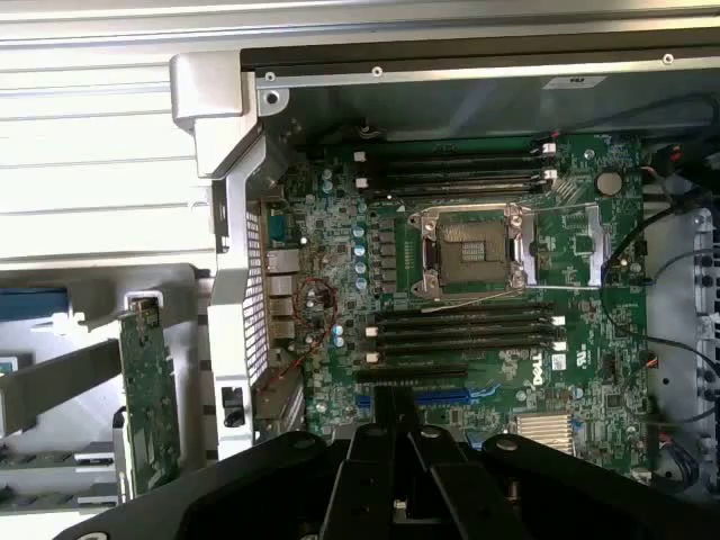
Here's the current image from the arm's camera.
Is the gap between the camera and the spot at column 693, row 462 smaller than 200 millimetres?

Nope.

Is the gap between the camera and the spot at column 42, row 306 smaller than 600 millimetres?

Yep.

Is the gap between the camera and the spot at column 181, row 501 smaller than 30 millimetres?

Nope.

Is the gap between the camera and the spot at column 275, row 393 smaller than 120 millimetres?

Nope.

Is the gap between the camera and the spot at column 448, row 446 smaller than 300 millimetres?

Yep.

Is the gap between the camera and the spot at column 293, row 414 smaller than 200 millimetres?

Nope.

